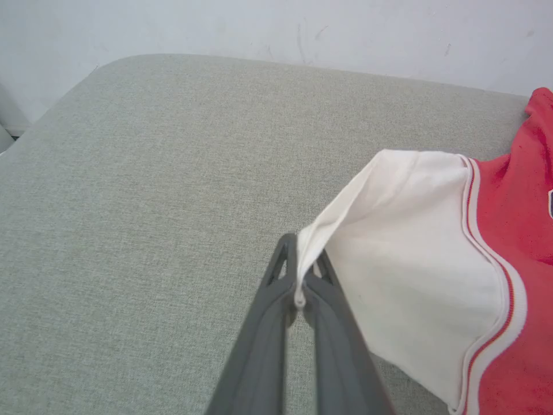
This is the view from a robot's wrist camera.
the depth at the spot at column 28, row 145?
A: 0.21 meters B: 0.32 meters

B

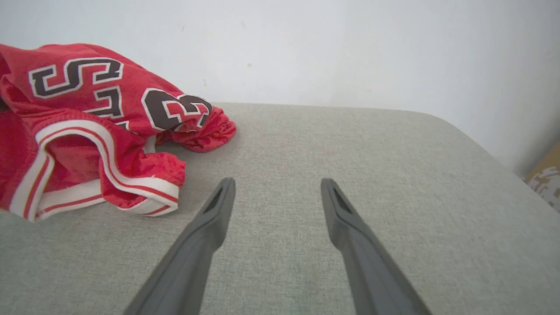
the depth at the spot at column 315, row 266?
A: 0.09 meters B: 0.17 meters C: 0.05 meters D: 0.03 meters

B

